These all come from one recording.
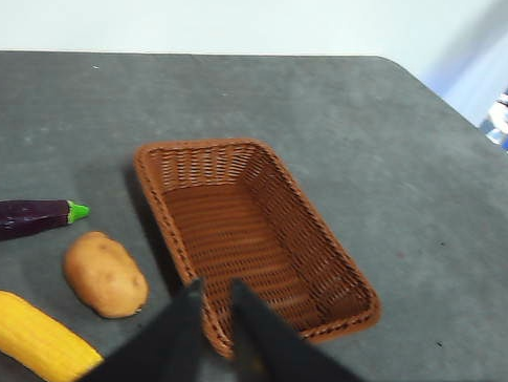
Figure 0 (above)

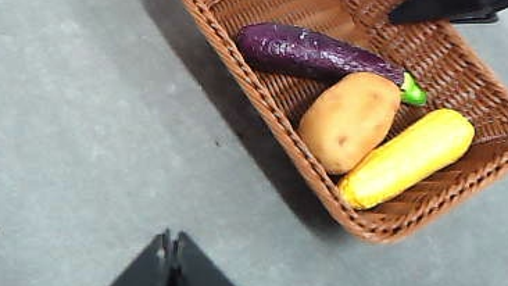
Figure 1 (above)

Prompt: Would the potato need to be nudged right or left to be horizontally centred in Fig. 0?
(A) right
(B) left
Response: A

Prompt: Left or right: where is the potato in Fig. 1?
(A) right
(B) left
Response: A

